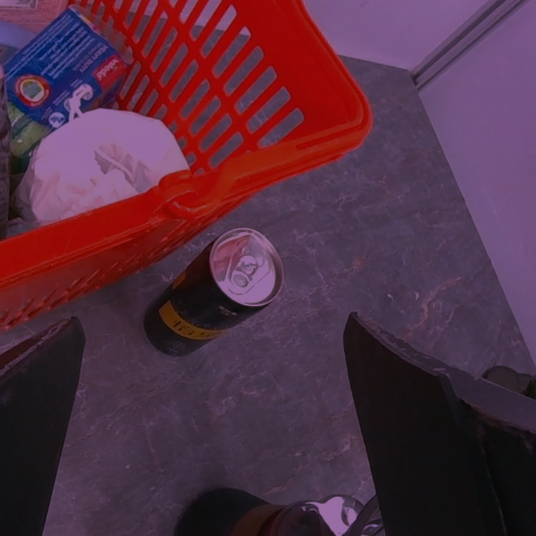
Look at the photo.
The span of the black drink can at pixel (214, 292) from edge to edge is 53 millimeters.
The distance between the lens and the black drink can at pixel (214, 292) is 306 millimeters.
